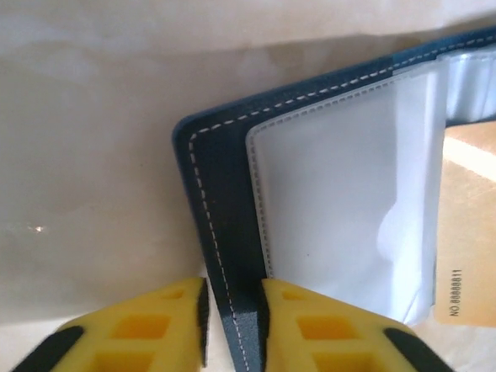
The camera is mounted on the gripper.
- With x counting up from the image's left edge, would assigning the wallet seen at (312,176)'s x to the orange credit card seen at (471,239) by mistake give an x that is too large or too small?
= too small
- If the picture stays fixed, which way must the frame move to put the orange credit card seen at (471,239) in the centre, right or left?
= right
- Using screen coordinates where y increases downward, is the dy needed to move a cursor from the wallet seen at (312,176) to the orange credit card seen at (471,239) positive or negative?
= positive
